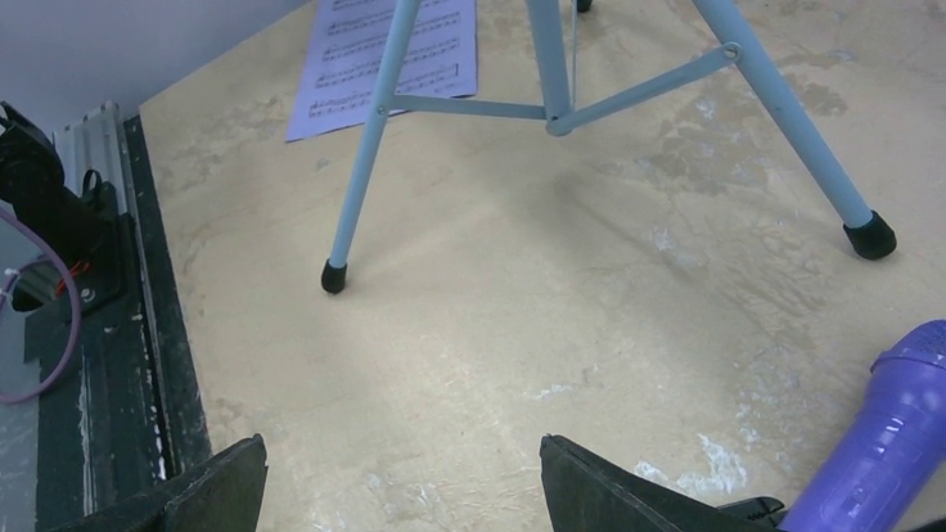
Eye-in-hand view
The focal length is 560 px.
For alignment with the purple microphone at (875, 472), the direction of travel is right.
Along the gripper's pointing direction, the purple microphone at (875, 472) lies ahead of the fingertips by 0.05 metres.
